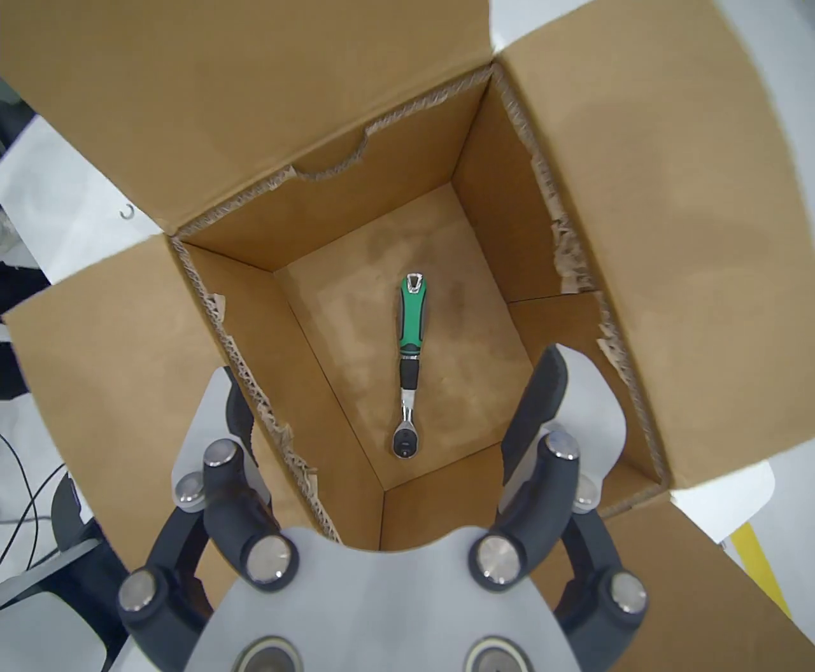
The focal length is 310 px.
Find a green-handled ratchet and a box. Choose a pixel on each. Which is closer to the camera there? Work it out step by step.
Green-handled ratchet: at (409, 357), depth ~ 33.2 cm
Box: at (368, 186), depth ~ 25.7 cm
Compare the depths: 25.7 < 33.2
Closer: box
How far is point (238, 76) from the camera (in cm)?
14.0
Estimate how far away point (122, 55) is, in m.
0.116
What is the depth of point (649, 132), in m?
0.165
